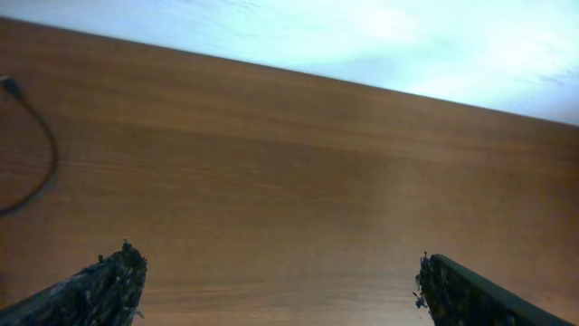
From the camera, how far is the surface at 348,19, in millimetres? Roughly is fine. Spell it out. Four hundred fifty millimetres.
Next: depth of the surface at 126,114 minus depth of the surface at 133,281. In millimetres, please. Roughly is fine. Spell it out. Three hundred eighty-three millimetres.
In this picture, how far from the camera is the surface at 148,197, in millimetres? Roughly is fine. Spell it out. Four hundred forty-eight millimetres.
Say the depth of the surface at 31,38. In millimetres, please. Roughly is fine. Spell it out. Four hundred sixty-three millimetres.
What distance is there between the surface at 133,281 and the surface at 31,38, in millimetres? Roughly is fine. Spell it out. Five hundred seventy-three millimetres.
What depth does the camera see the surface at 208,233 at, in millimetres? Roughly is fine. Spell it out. Four hundred fifty-seven millimetres.
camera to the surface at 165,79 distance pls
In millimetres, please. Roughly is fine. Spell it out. Five hundred five millimetres.
